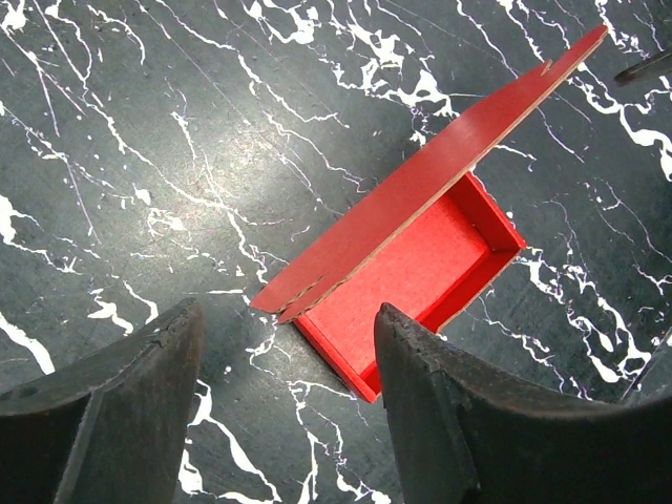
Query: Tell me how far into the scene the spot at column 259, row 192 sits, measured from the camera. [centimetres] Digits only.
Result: 24.9
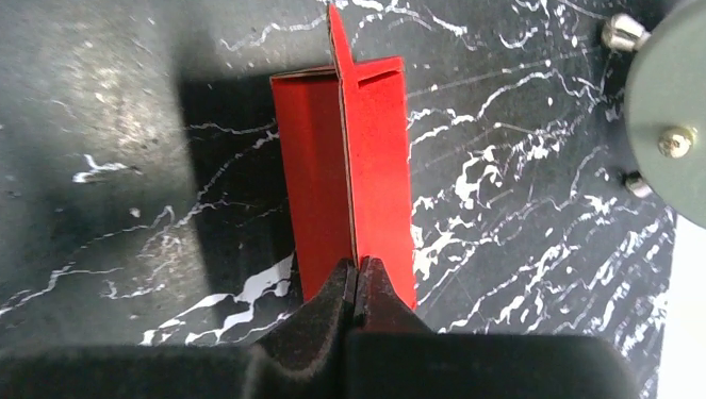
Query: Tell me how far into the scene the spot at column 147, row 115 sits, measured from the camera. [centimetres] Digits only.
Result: 17.0
